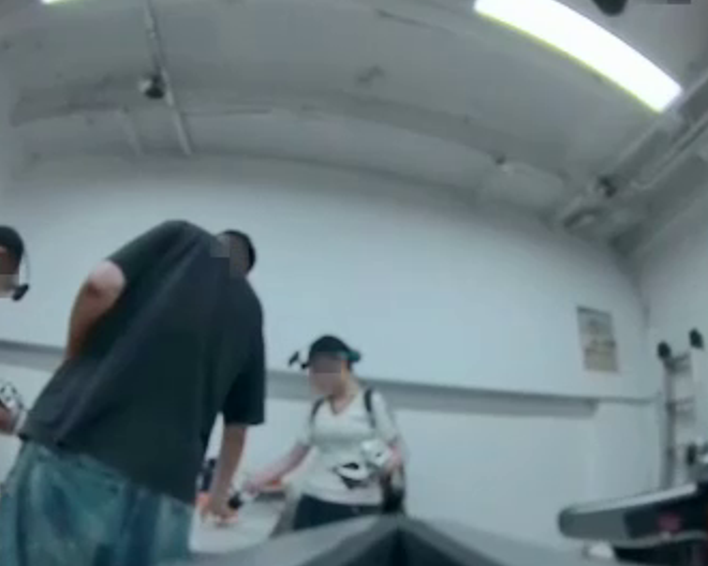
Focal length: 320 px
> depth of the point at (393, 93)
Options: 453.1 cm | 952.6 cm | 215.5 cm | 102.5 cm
215.5 cm
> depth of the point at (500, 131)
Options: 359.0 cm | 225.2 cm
225.2 cm
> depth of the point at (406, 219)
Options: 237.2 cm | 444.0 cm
237.2 cm
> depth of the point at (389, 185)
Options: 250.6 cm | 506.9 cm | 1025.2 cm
250.6 cm
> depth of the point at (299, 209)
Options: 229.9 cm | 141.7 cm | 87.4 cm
229.9 cm
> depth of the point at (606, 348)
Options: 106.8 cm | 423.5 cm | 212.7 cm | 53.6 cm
212.7 cm
